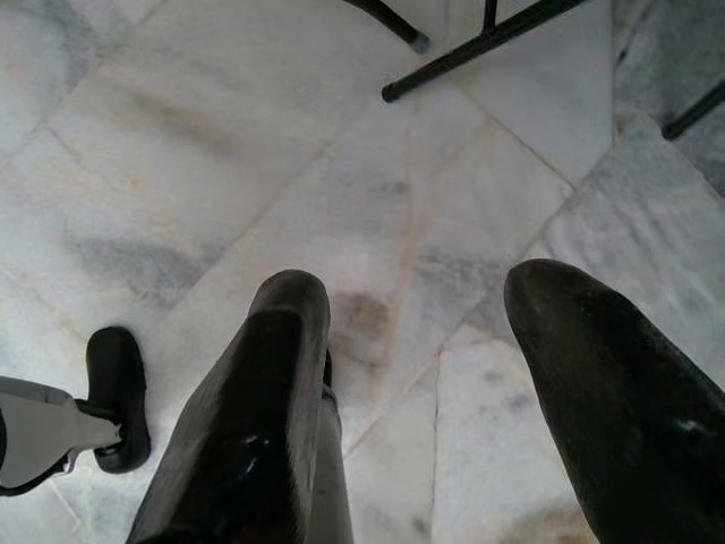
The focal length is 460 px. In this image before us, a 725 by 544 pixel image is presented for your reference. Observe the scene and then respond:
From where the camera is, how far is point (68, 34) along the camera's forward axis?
2.133 feet

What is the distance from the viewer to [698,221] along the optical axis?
0.675 m

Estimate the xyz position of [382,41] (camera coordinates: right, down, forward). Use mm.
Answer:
(28, -334, 661)

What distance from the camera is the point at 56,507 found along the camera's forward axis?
0.616 metres

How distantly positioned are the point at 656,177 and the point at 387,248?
0.416 meters

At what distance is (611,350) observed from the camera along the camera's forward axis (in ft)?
0.216

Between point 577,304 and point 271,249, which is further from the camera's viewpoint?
point 271,249

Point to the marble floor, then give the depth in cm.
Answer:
(227, 136), 64.8 cm

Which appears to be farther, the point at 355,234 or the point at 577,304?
the point at 355,234

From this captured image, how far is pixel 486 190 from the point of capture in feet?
2.167

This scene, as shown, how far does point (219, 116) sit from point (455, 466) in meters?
0.597

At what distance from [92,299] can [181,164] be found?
0.224 meters

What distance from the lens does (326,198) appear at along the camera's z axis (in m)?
0.649

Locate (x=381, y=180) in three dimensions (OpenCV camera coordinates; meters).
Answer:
(0.026, -0.129, 0.654)

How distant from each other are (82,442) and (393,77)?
0.598 m

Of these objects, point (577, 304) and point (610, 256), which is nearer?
point (577, 304)

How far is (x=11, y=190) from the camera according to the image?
0.638m

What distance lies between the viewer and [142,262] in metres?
0.635
